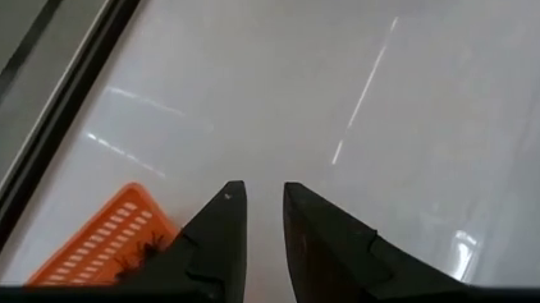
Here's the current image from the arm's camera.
Query: Relative to the gripper, how far over to the left or right is the orange tray @ x=100, y=253? Reply in plain English.
Result: Something like 11.2 cm to the left.
Query: What's the depth of the orange tray @ x=100, y=253 in this frame? Reply in plain English.
Result: 32.9 cm from the camera.
Query: Up or down from the gripper's aim in the wrist cam: how far to the orange tray @ x=100, y=253? Reply in plain English.
Result: 15.1 cm down in the wrist view.
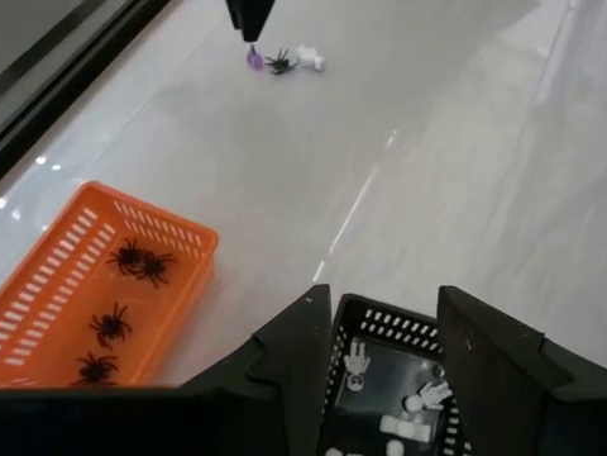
Query: Relative to the gripper, how far over to the left or right is the orange tray @ x=25, y=341? Reply in plain English.
Result: Something like 24.1 cm to the left.
Query: What's the depth of the black spider @ x=96, y=369 in this frame? Reply in plain English.
Result: 29.7 cm from the camera.
Query: Up or down from the gripper's aim in the wrist cam: how far to the orange tray @ x=25, y=341? Reply in plain English.
Result: 11.6 cm down in the wrist view.
